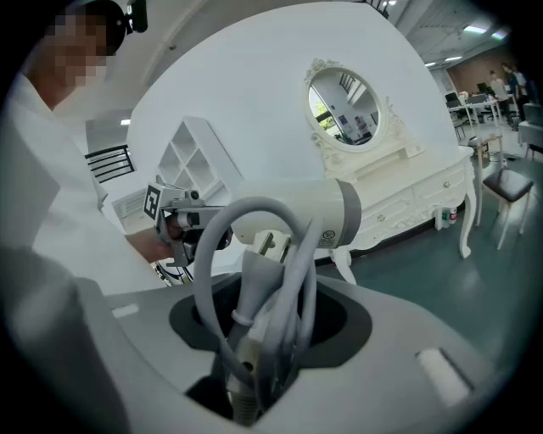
Question: Checking: how far is the spot at (x=233, y=176) from my camera right now? I need it in centimetres.
Answer: Around 107.8 cm.

Question: Compare the depth of the spot at (x=344, y=138) and the spot at (x=280, y=132). Which is farther?
Answer: The spot at (x=280, y=132).

Question: which of the spot at (x=232, y=169) and the spot at (x=258, y=119) does the camera see from farther away
Answer: The spot at (x=232, y=169).

Question: does the spot at (x=186, y=185) sit further than 80 cm away from the lens
Return a boolean.
Answer: True

Question: Estimate depth: the spot at (x=216, y=144). I need it in centimetres.
Answer: Around 104.4 cm.

